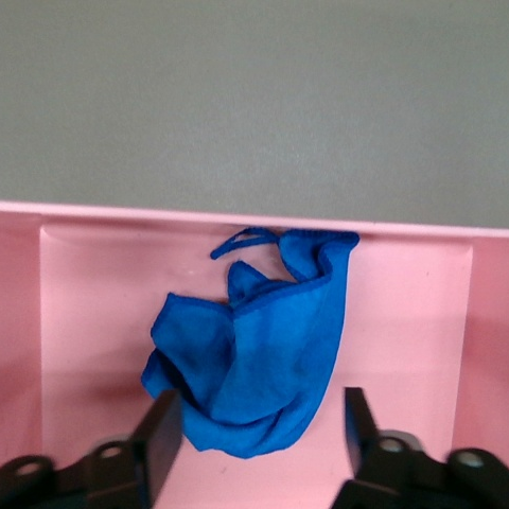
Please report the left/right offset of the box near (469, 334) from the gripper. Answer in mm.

right: 147 mm

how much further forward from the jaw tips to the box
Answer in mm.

roughly 140 mm

